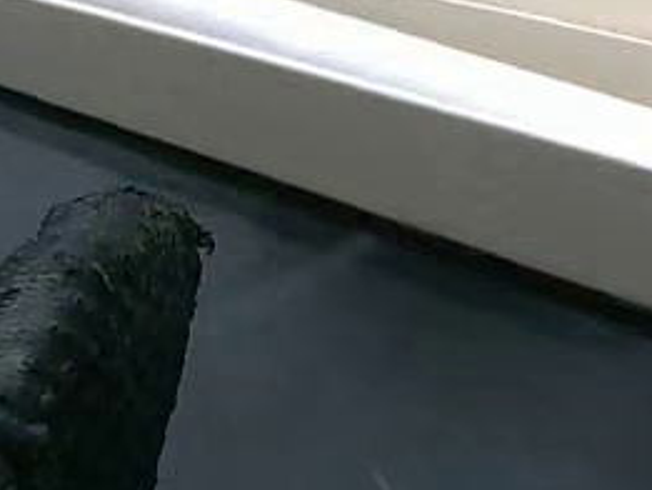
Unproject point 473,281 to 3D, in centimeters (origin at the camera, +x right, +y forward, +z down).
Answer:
(3.3, 22.5, 0.8)

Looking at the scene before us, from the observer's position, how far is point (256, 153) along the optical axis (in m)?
0.252

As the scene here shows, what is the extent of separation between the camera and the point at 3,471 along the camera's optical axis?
0.215ft

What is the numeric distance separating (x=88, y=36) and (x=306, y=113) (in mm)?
72

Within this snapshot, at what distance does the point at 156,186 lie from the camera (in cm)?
26.8

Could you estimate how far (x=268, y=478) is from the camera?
0.618ft

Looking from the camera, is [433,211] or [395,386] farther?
[433,211]

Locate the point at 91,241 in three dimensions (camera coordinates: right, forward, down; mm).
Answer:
(-19, 87, -1)

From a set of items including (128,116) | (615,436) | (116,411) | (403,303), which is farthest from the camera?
(128,116)

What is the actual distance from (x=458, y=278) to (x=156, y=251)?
5.58 inches

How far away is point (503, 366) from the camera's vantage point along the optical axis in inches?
8.00

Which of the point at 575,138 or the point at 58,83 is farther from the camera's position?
the point at 58,83

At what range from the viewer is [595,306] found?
214 mm

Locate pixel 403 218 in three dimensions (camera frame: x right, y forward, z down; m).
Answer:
(0.018, 0.234, -0.006)

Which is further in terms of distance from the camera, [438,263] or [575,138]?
[438,263]

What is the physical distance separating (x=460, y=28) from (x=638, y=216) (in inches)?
3.27

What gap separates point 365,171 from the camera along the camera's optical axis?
23.2cm

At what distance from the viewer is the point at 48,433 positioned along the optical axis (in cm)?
6.9

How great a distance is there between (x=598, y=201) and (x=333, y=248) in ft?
0.222

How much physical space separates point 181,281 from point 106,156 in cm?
19.2

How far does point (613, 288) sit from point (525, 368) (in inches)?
1.00

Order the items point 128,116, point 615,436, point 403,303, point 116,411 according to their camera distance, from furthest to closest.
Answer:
point 128,116, point 403,303, point 615,436, point 116,411

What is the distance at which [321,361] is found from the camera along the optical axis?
21.1 cm
